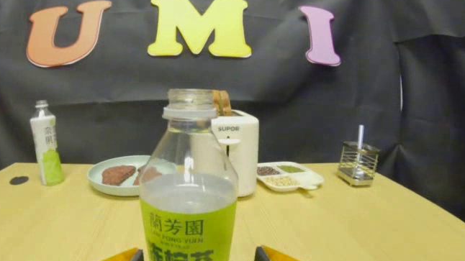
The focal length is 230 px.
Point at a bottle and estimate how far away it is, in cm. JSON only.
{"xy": [188, 182], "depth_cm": 12.7}
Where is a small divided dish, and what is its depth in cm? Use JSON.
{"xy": [284, 177], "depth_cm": 50.4}
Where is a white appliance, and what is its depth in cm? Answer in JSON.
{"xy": [236, 129], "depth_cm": 37.8}
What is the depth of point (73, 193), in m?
0.431
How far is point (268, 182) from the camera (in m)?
0.473
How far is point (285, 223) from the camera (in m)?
0.339
